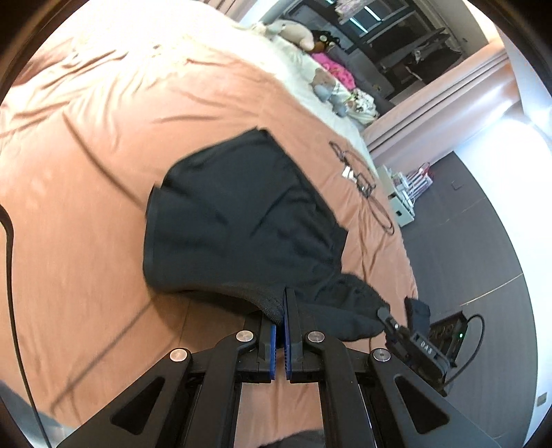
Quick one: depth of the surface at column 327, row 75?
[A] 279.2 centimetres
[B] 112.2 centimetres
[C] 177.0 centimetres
[B]
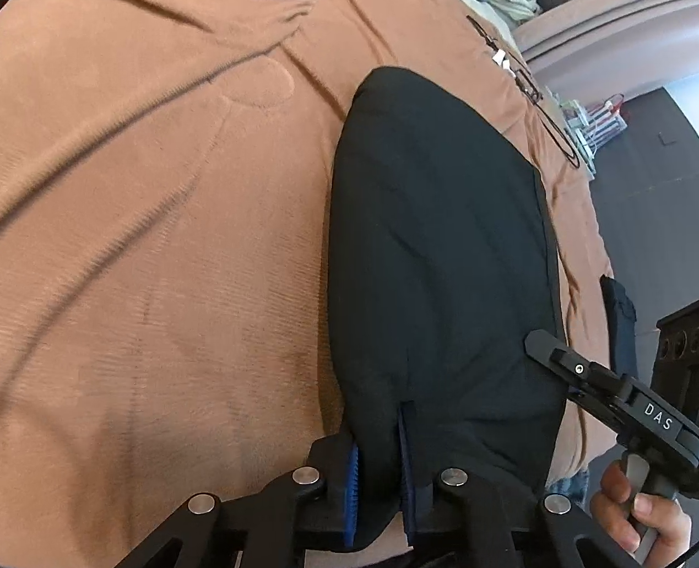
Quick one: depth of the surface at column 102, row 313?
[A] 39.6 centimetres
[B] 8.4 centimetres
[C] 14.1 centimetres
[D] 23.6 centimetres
[B]
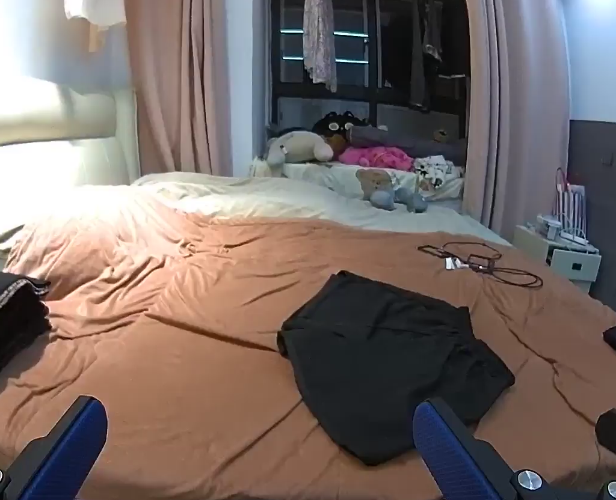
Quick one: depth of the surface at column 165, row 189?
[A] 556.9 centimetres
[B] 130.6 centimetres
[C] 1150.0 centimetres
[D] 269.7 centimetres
[B]
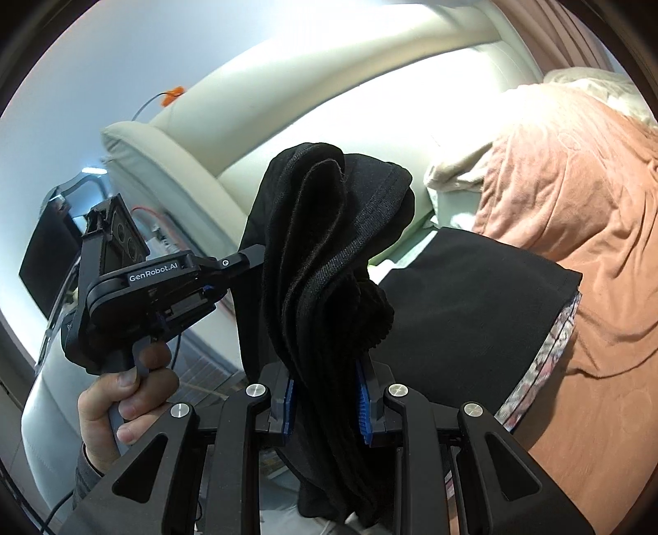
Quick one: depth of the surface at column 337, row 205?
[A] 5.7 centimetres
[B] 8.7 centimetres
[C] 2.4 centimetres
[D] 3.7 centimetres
[B]
